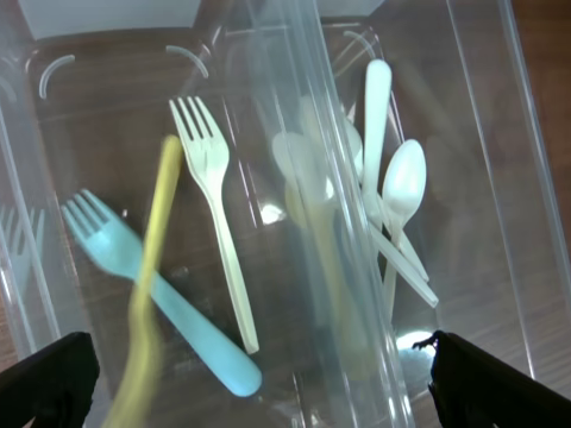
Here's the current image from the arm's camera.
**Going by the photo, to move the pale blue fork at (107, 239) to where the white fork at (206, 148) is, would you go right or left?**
right

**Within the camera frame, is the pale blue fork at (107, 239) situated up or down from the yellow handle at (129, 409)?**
up

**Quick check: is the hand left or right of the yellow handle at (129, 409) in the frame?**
right

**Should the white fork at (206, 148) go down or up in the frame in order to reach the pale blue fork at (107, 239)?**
down

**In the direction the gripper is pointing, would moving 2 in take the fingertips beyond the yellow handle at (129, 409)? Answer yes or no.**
no

